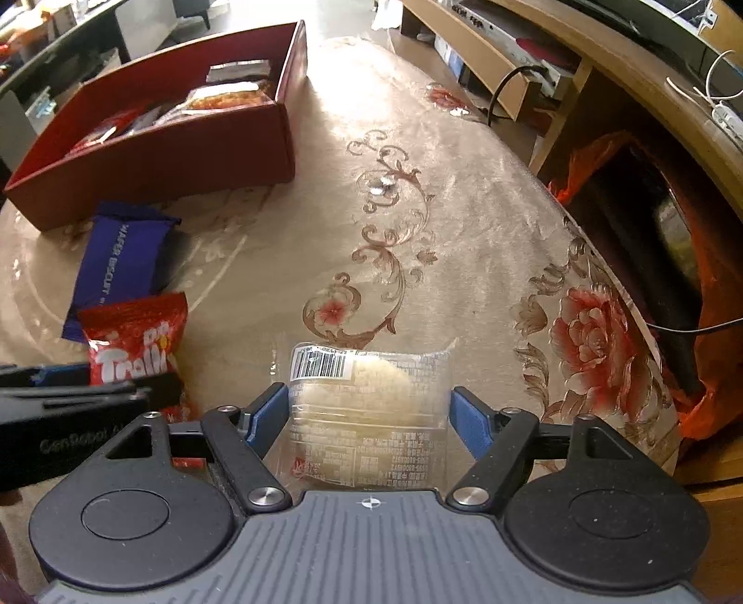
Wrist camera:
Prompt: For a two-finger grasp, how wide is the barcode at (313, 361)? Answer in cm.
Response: My estimate is 1.2cm.

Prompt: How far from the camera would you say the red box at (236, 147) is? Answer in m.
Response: It's 0.190m away.

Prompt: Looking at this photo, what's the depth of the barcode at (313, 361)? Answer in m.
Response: About 0.128m.

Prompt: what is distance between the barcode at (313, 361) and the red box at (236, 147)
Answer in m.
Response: I get 0.152m.

